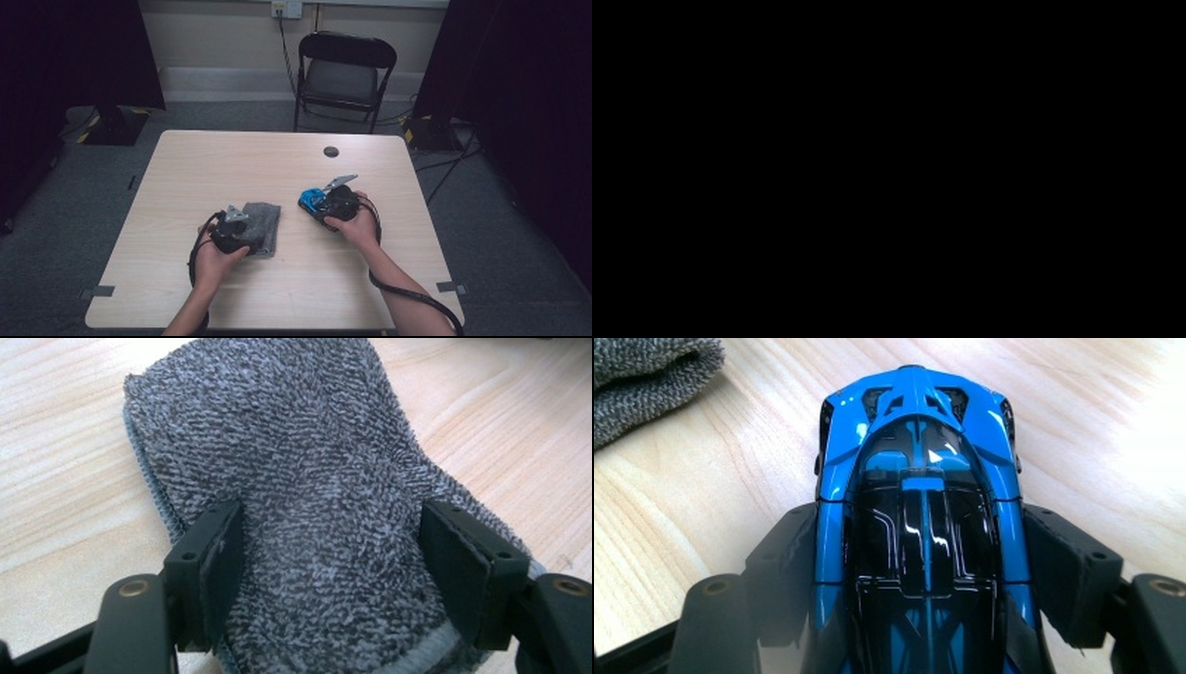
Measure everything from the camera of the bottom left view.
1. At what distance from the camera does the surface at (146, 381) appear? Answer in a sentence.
Looking through the camera, the surface at (146, 381) is about 104 millimetres away.
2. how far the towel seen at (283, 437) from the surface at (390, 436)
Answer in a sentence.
distance from the towel seen at (283, 437) to the surface at (390, 436) is roughly 37 millimetres
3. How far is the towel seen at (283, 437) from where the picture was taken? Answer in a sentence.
The range from the camera to the towel seen at (283, 437) is 100 millimetres.
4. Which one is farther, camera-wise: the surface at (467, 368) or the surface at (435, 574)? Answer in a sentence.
Of the surface at (467, 368) and the surface at (435, 574), the camera is farther from the surface at (467, 368).
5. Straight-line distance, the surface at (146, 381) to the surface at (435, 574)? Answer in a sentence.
A straight line from the surface at (146, 381) to the surface at (435, 574) would be 106 millimetres long.
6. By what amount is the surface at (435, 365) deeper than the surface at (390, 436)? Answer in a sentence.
The front-to-back separation from the surface at (390, 436) back to the surface at (435, 365) is 60 millimetres.
